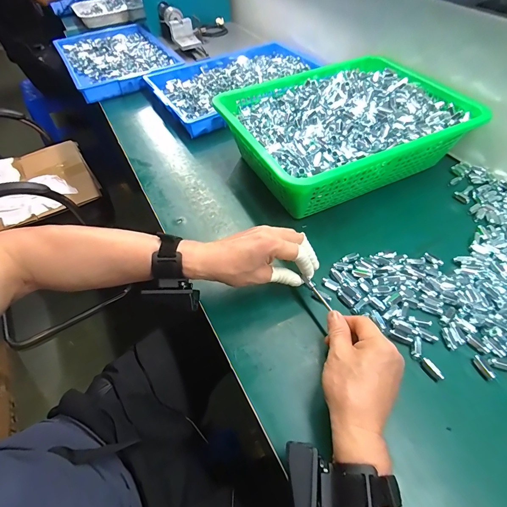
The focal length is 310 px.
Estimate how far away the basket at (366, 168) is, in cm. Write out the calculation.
Edge pixels: (264, 184), (476, 102)
Real size ≈ 42.5 cm
Apparent size = √((476 - 264)² + (184 - 102)²) = 227 px
Depth = focal length × real size / apparent size = 310 × 42.5 / 227 = 58.0 cm
